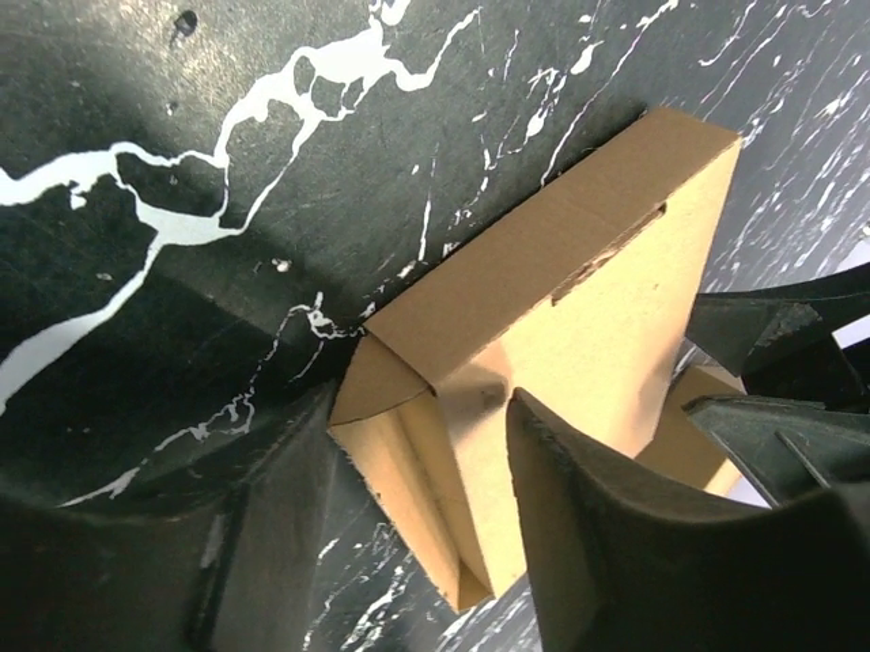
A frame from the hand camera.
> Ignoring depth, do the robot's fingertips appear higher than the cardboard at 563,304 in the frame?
No.
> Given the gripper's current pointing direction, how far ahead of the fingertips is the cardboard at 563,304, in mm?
About 16 mm.
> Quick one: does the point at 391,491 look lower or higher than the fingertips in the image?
Lower.
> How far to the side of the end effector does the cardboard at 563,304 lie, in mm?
Right 39 mm.
